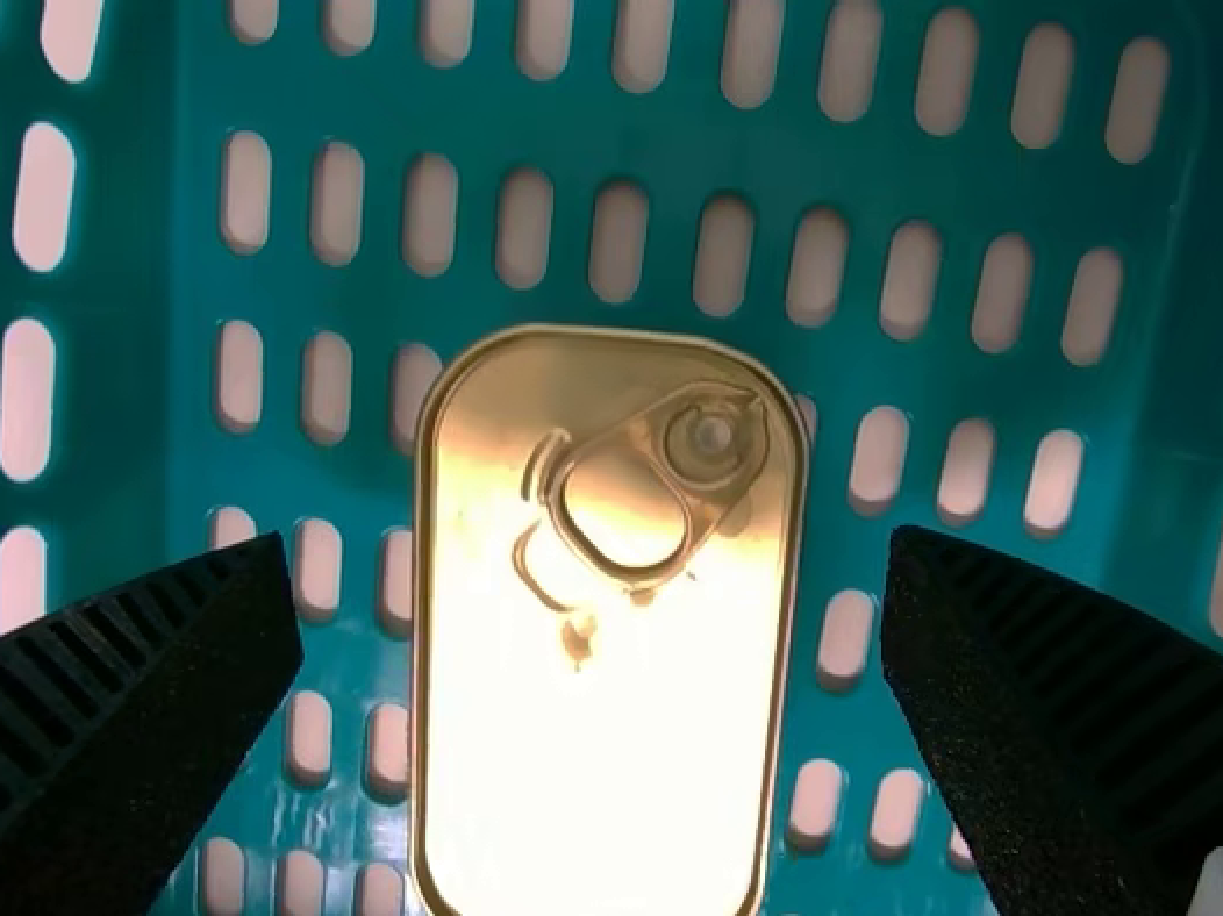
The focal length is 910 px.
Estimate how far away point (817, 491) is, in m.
0.181
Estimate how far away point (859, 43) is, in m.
0.165
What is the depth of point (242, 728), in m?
0.116
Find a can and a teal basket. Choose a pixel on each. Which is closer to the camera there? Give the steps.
Can: pixel (610, 475), depth: about 13.2 cm
Teal basket: pixel (1054, 254), depth: about 17.2 cm
Depths: 13.2 < 17.2
Answer: can
